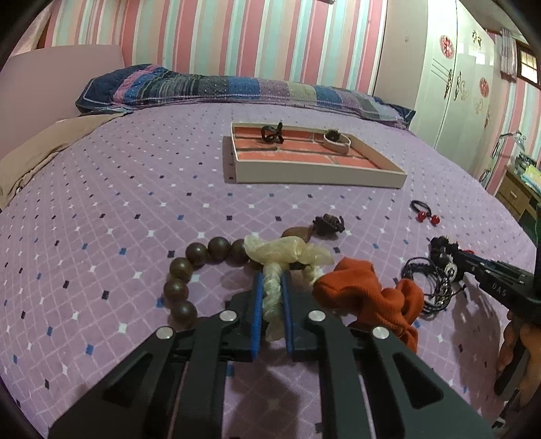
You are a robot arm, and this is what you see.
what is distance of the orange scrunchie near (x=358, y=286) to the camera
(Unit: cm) 10.1 centimetres
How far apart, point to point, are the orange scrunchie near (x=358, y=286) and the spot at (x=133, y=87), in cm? 135.8 centimetres
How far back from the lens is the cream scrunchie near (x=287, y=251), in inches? 5.1 inches
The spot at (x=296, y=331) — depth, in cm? 7.0 centimetres
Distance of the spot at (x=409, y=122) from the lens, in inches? 46.2 inches
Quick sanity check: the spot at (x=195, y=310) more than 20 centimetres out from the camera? No
